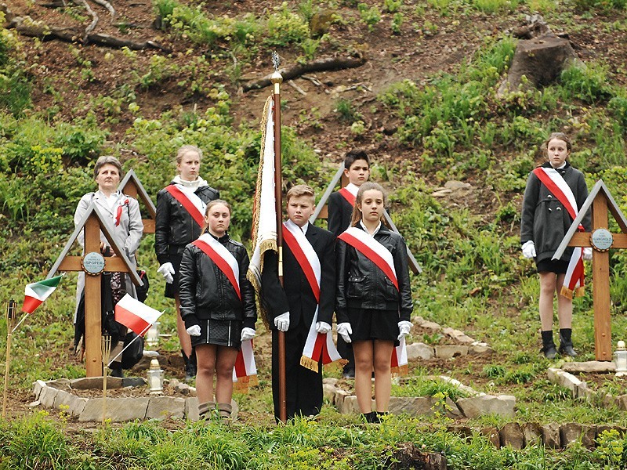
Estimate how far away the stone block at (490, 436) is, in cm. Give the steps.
Endpoints: (480, 429), (500, 447)
Physical size: about 17.8 cm
Apparent size = sqrt((500 - 480)^2 + (447 - 429)^2) = 27 px
Focal length: about 2070 px
Depth = focal length * physical size / apparent size = 2070 * 17.8 / 27 = 1364.7 cm
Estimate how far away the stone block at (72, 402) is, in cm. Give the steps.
Endpoints: (54, 398), (83, 409)
Physical size: about 24.1 cm
Apparent size = sqrt((83 - 54)^2 + (409 - 398)^2) = 31 px
Depth = focal length * physical size / apparent size = 2070 * 24.1 / 31 = 1609.3 cm
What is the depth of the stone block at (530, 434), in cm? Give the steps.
Endpoints: (531, 422), (531, 445)
Physical size: about 15.5 cm
Apparent size = 445 - 422 = 23 px
Depth = focal length * physical size / apparent size = 2070 * 15.5 / 23 = 1395.0 cm
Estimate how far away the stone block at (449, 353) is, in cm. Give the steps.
Endpoints: (434, 353), (468, 350)
Physical size: about 34.7 cm
Apparent size = sqrt((468 - 434)^2 + (353 - 350)^2) = 34 px
Depth = focal length * physical size / apparent size = 2070 * 34.7 / 34 = 2112.6 cm
